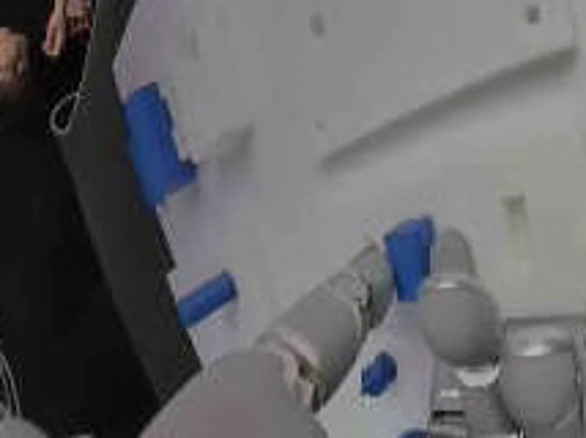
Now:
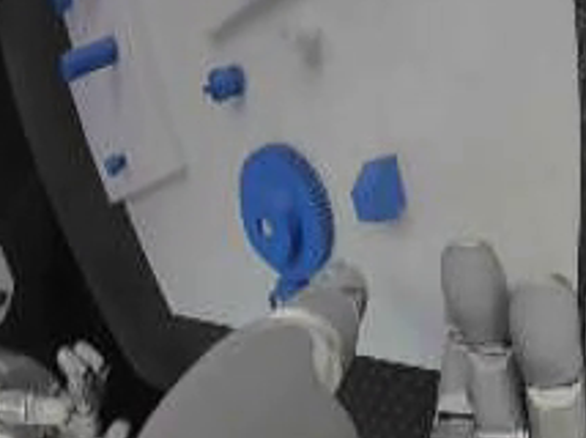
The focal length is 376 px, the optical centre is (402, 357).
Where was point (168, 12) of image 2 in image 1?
[297, 271]
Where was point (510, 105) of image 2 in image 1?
out of view
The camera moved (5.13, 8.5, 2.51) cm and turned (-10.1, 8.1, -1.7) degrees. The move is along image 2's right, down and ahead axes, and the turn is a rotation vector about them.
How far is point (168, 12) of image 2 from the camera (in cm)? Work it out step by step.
Match in image 1: (297, 271)
Lens distortion: too large to triangulate
Estimated depth ≈ 15.4 cm
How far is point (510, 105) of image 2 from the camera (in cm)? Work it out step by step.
Match in image 1: out of view, so can't triangulate
Estimated depth ≈ 11.9 cm
